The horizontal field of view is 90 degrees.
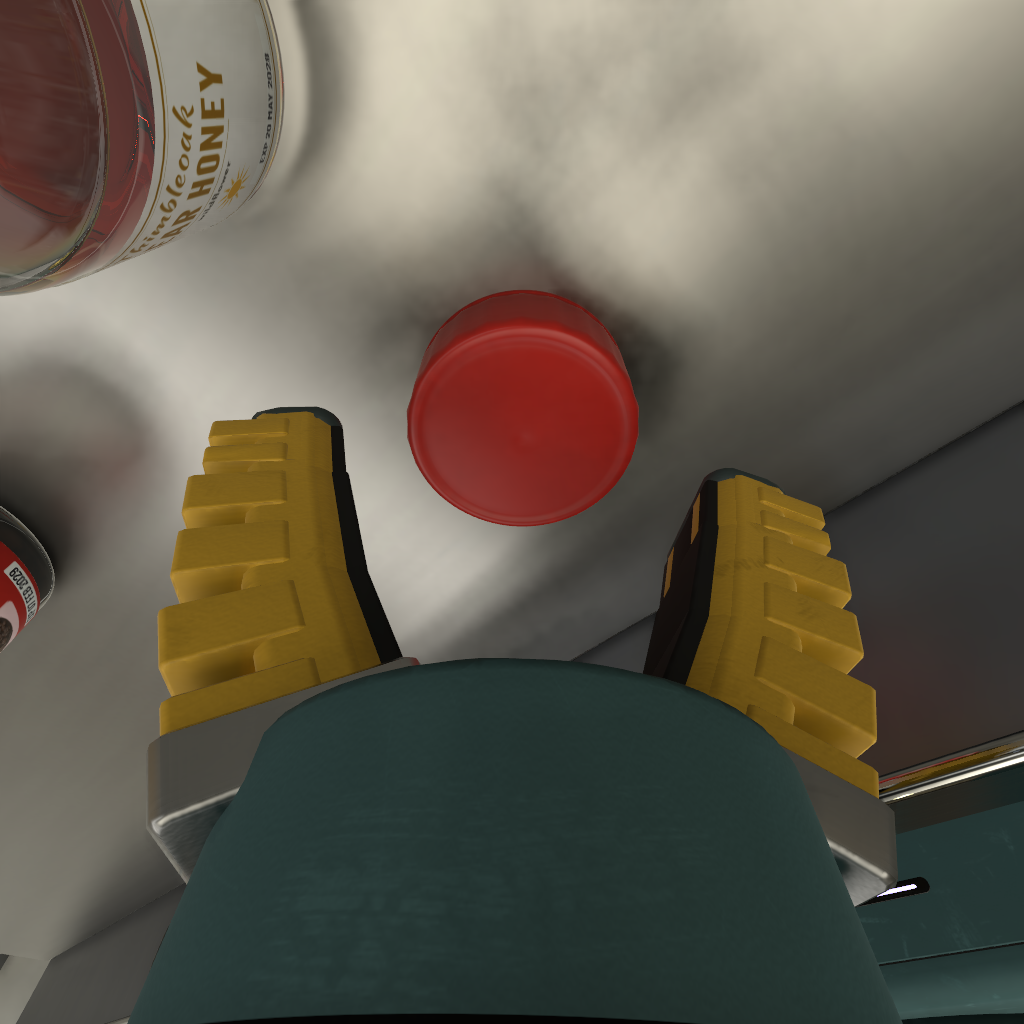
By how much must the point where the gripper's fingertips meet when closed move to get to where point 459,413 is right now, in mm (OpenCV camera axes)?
(-16, -26, 18)

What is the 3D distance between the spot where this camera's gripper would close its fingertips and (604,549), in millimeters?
91

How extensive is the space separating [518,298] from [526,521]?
64 mm

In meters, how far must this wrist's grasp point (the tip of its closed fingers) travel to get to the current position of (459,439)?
0.035

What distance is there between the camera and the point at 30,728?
29.2 cm

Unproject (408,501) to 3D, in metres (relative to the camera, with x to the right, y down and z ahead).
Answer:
(-0.038, -0.004, 0.188)

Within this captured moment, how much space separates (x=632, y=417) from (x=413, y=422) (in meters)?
0.059

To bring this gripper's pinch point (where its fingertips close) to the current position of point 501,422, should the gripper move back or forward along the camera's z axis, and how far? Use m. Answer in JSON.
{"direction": "forward", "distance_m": 0.020}

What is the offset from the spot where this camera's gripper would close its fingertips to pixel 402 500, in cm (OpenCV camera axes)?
(-4.2, -0.4, 6.9)

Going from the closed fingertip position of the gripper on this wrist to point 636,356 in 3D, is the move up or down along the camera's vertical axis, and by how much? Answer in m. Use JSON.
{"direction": "up", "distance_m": 0.046}

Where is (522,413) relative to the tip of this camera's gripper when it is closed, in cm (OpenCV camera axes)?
(0.1, -2.6, 1.8)

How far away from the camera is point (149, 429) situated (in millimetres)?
170

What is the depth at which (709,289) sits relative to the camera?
0.141 m

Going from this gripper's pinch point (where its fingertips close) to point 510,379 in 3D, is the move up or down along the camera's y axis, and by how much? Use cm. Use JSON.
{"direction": "up", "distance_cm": 3.4}

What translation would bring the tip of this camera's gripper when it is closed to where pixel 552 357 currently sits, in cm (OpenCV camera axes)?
(0.8, -3.8, 0.9)

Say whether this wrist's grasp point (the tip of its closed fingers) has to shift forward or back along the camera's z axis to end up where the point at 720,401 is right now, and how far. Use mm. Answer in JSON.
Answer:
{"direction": "forward", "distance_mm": 43}

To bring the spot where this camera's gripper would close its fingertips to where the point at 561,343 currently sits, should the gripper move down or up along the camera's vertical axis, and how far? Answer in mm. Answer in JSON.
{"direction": "up", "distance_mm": 41}

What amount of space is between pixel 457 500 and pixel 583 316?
0.063m

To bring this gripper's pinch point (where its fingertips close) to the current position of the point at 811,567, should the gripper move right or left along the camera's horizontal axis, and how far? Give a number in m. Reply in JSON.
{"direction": "right", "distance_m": 0.051}

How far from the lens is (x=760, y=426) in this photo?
167 mm
